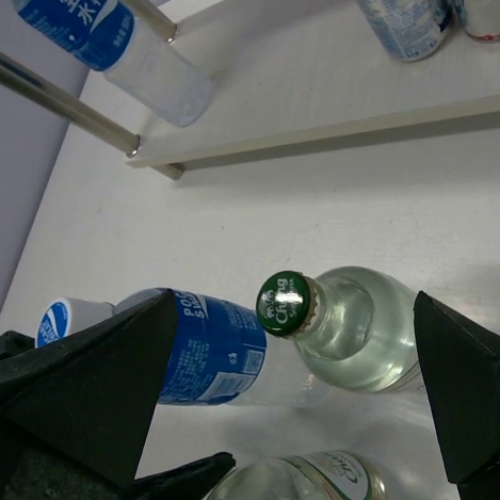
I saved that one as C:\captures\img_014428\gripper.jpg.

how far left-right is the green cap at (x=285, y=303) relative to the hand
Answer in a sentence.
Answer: The left-right offset of the green cap at (x=285, y=303) with respect to the end effector is 4 mm left.
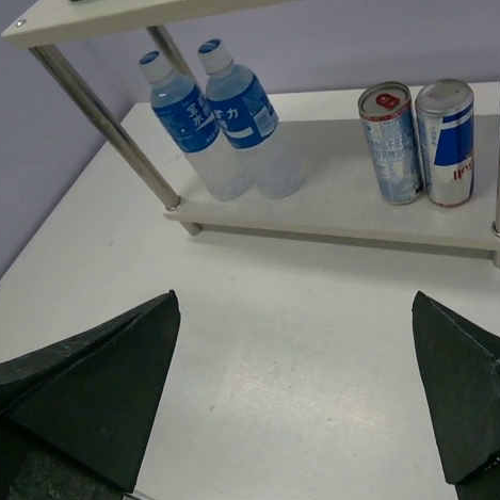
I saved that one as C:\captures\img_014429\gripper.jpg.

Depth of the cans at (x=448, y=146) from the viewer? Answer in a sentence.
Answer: From where the picture was taken, the cans at (x=448, y=146) is about 401 mm away.
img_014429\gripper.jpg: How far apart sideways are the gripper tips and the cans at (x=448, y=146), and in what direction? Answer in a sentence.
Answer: The arm's lateral step to align the jaws with the cans at (x=448, y=146) is 138 mm right.
